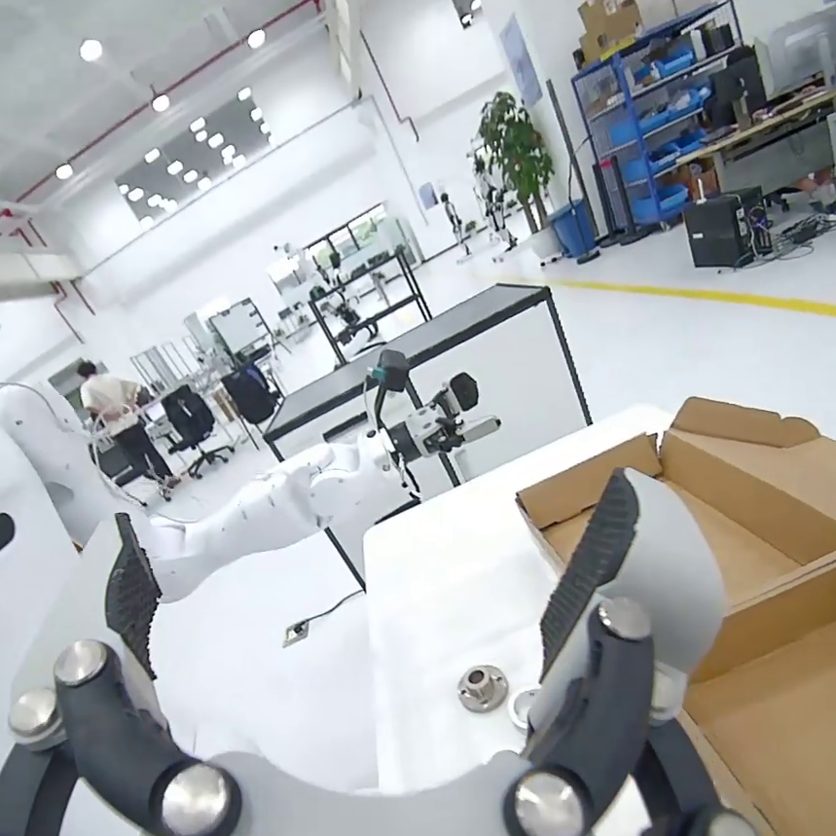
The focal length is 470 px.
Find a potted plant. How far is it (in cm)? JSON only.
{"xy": [516, 149], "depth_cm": 409.4}
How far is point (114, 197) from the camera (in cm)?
577.5
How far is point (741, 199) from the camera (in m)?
2.72
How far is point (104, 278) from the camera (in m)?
5.95
